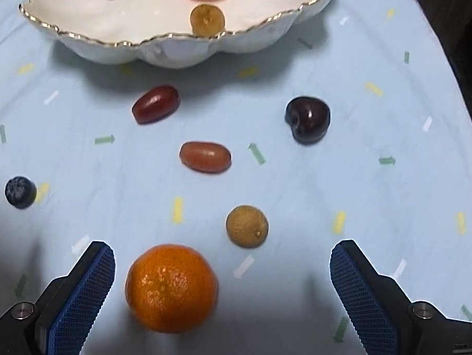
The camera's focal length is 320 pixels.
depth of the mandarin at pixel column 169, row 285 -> 13.7 centimetres.
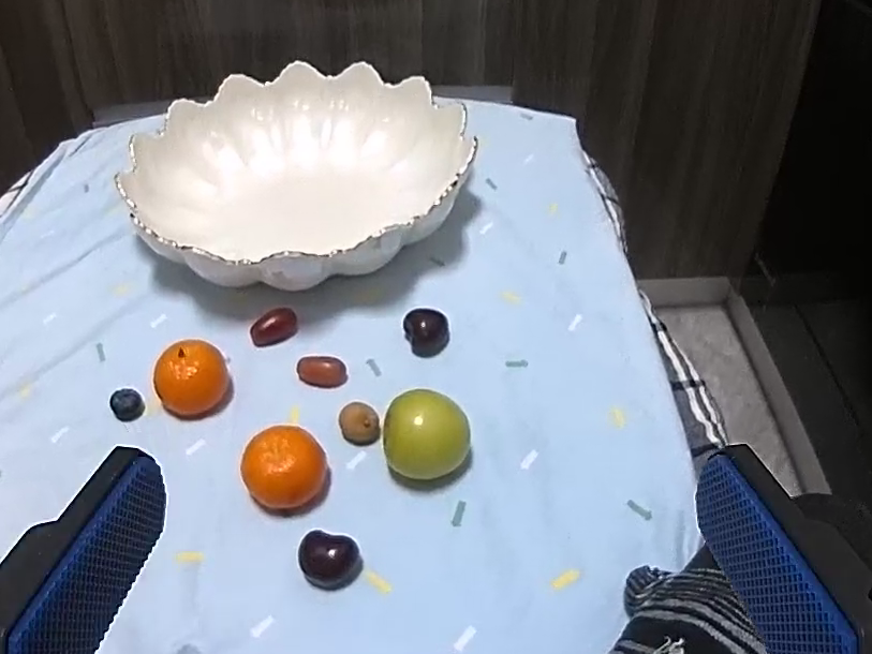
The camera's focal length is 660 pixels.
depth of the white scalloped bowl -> 58.3 centimetres.
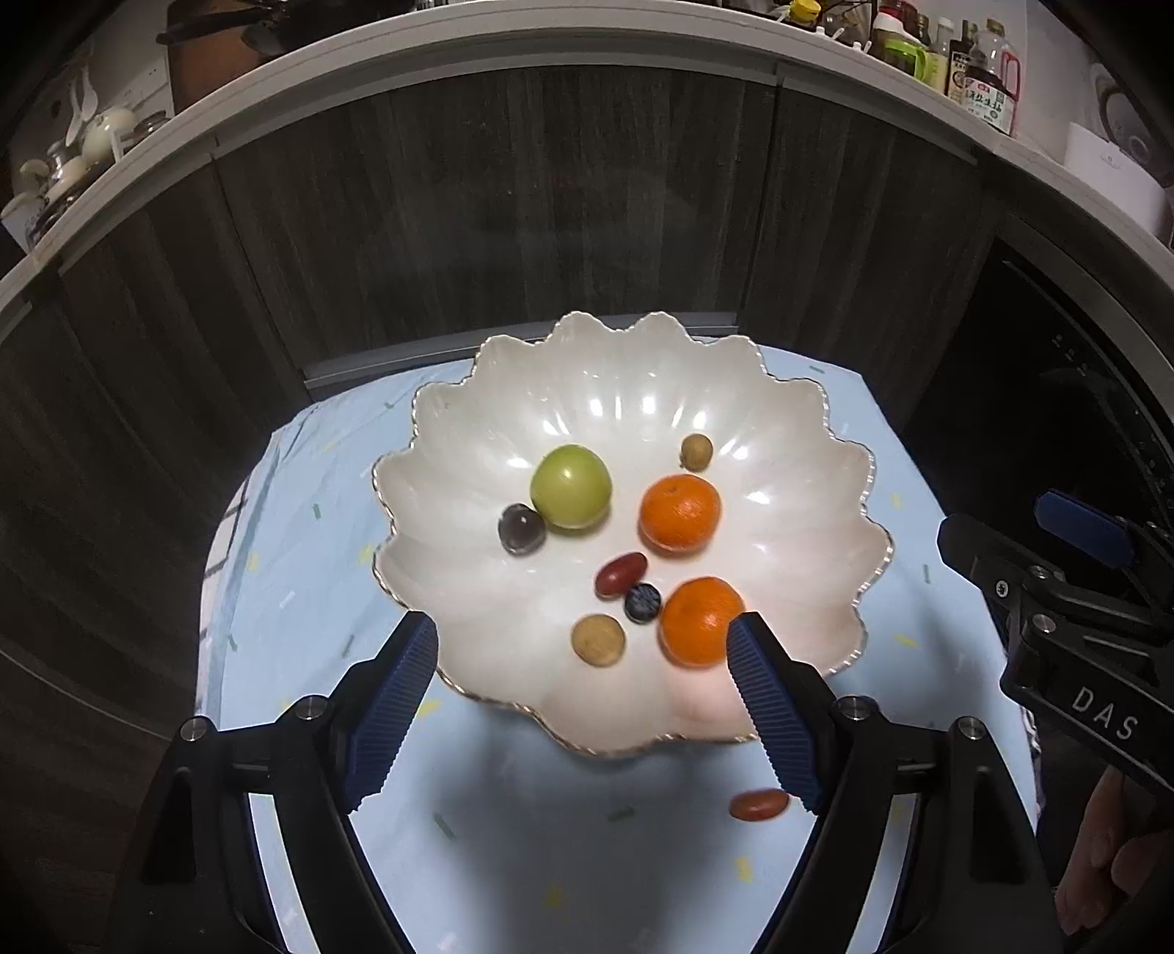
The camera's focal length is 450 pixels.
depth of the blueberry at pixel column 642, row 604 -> 23.8 centimetres.
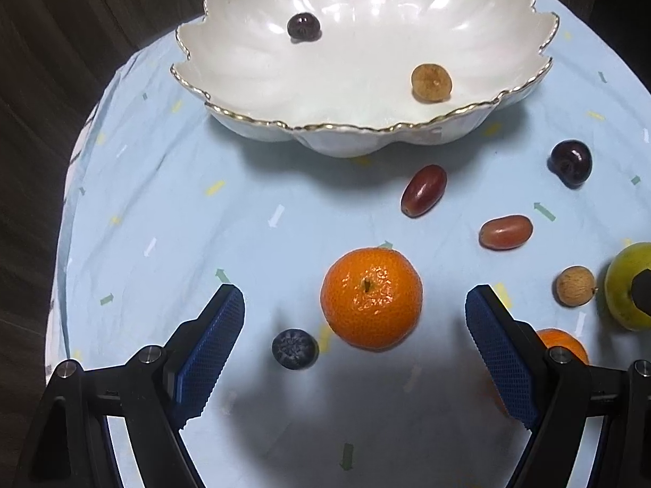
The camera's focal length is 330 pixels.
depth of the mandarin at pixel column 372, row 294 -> 13.3 centimetres.
